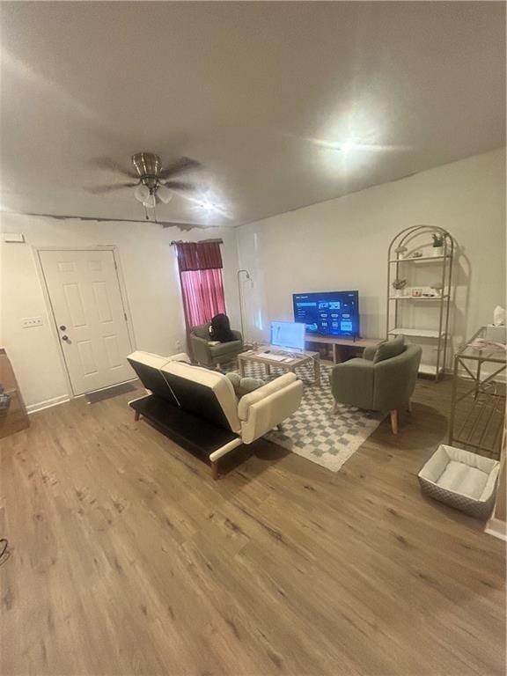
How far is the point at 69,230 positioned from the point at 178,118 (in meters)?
2.93

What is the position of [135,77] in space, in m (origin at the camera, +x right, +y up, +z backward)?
(-0.60, 1.32, -1.36)

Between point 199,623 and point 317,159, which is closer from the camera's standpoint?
point 199,623

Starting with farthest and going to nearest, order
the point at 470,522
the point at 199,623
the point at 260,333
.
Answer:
the point at 260,333
the point at 470,522
the point at 199,623

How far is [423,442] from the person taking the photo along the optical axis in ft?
7.58

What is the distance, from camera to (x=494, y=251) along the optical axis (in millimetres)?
2943

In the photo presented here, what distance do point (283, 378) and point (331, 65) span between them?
6.69 feet

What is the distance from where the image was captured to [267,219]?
5020 mm

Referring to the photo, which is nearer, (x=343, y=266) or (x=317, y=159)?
(x=317, y=159)

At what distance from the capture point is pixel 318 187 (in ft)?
11.2

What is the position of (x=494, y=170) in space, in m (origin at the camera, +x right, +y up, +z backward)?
(2.48, 1.73, -2.78)

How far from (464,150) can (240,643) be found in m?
4.10

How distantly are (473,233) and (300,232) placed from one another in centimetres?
238

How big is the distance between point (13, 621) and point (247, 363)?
3.59m

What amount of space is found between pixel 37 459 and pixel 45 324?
6.23ft

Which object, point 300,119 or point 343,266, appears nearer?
point 300,119

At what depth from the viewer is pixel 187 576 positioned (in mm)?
1444

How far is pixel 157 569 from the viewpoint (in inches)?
58.8

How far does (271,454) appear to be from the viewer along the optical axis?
2.34 metres

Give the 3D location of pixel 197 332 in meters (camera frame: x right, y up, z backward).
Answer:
(-0.99, 0.10, -4.77)

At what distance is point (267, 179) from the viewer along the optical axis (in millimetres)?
2949

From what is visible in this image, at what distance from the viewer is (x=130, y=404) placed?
2.99 m

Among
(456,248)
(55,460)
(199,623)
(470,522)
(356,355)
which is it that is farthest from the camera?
(356,355)
